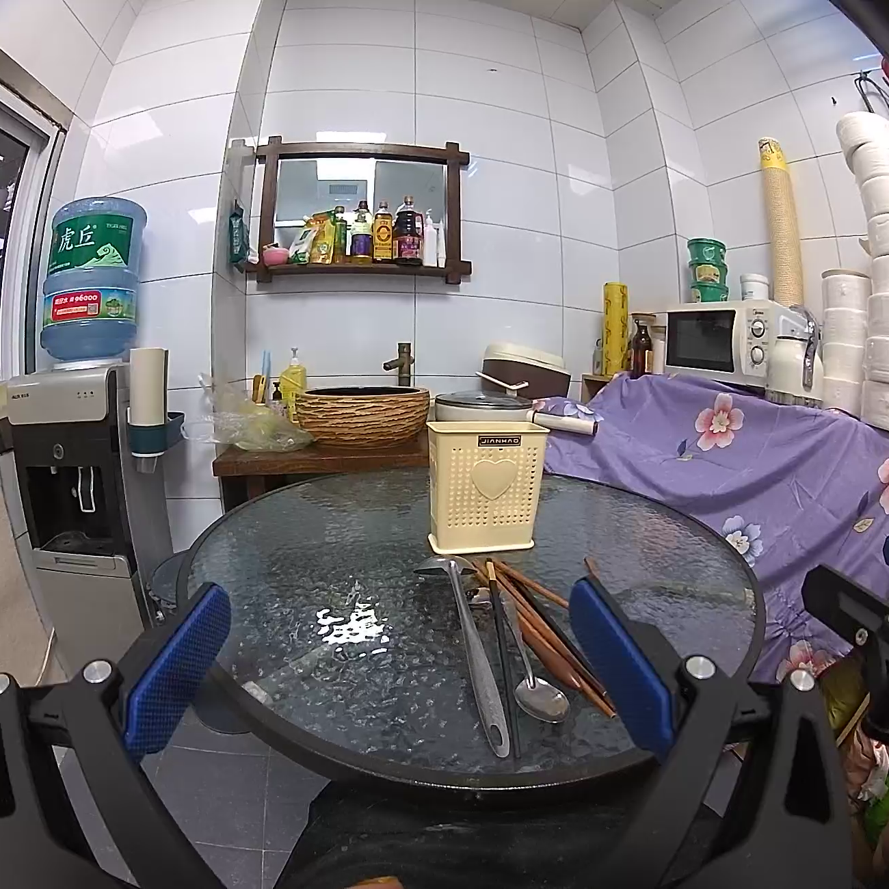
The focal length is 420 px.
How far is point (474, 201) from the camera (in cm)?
136.5
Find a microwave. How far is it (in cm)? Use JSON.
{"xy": [716, 340], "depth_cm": 96.0}
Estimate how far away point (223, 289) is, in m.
1.043
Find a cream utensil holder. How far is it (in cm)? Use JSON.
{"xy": [484, 467], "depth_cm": 49.1}
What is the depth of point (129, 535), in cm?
80.0
